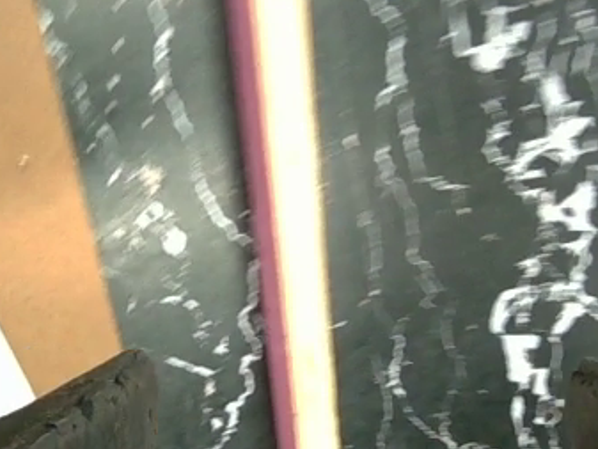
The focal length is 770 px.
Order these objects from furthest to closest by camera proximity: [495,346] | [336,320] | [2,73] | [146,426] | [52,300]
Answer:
[495,346], [336,320], [52,300], [2,73], [146,426]

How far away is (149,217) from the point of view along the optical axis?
0.24 metres

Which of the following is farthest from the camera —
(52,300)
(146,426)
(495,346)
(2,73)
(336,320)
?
(495,346)

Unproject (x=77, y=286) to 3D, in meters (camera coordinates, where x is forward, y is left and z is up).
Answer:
(0.236, 0.066, -0.019)

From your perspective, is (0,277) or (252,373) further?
(252,373)

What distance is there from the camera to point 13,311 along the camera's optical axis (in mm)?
230

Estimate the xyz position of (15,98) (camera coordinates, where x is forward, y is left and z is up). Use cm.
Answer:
(21.6, 7.5, 3.3)

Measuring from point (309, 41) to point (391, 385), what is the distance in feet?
0.45

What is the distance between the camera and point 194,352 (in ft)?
0.86

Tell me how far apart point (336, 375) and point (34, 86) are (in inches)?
5.79

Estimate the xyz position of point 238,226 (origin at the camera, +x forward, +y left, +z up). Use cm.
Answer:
(25.7, 1.9, -0.1)

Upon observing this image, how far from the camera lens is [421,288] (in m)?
0.30

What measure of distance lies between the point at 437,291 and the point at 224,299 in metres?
0.09

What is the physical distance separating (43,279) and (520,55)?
0.19m

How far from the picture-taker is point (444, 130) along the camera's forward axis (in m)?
0.28

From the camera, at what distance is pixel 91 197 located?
235 mm

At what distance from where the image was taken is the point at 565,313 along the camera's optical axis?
0.34 metres

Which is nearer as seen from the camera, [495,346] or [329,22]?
[329,22]

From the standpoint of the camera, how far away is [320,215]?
26.9 cm

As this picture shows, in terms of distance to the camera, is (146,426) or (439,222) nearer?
(146,426)

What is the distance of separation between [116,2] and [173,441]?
14.4 centimetres

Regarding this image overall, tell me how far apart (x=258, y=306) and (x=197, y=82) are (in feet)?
0.26

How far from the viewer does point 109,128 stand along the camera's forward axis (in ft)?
0.76
